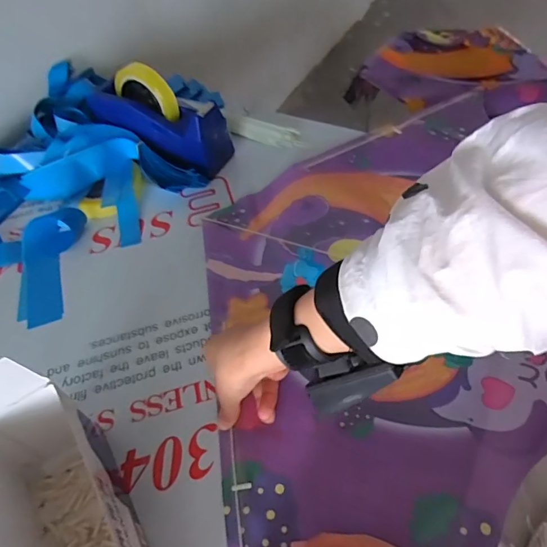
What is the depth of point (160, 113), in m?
0.599
